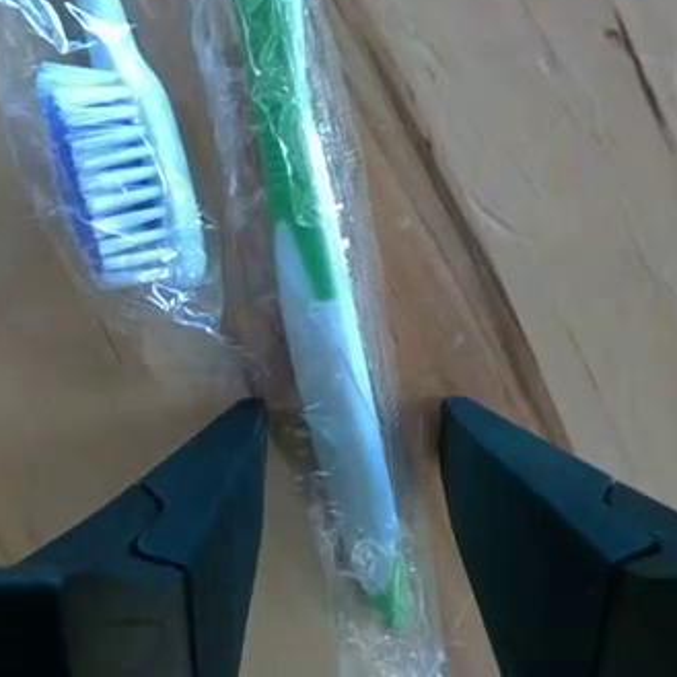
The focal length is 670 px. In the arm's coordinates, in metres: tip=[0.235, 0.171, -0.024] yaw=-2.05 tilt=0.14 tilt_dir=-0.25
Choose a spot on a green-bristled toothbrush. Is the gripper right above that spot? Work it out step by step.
Green-bristled toothbrush: pixel (315, 289)
Where the gripper would land: (363, 418)
Error right in the picture ~ -0.008 m
Error up in the picture ~ 0.025 m
Picture right, in the arm's axes = (cos(yaw), sin(yaw)) = (cos(-2.05), sin(-2.05)) = (-0.461, -0.887)
Picture up, in the arm's axes = (-sin(yaw), cos(yaw)) = (0.887, -0.461)
Move = error right * picture right + error up * picture up = -0.008 * (-0.461, -0.887) + 0.025 * (0.887, -0.461) = (0.026, -0.004) m
New position = tip + move = (0.235, 0.171) + (0.026, -0.004) = (0.261, 0.167) m
Length of the move = sqrt(0.026**2 + (-0.004)**2) = 0.026 m
Lined up (within 0.02 m)? 0.026 >= 0.02, so no
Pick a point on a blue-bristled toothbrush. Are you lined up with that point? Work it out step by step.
Blue-bristled toothbrush: pixel (114, 134)
Where the gripper would land: (363, 418)
Error right in the picture ~ -0.033 m
Error up in the picture ~ 0.045 m
Picture right, in the arm's axes = (cos(yaw), sin(yaw)) = (cos(-2.05), sin(-2.05)) = (-0.461, -0.887)
Picture up, in the arm's axes = (-sin(yaw), cos(yaw)) = (0.887, -0.461)
Move = error right * picture right + error up * picture up = -0.033 * (-0.461, -0.887) + 0.045 * (0.887, -0.461) = (0.055, 0.009) m
New position = tip + move = (0.235, 0.171) + (0.055, 0.009) = (0.290, 0.180) m
Length of the move = sqrt(0.055**2 + 0.009**2) = 0.056 m
Lined up (within 0.02 m)? 0.056 >= 0.02, so no
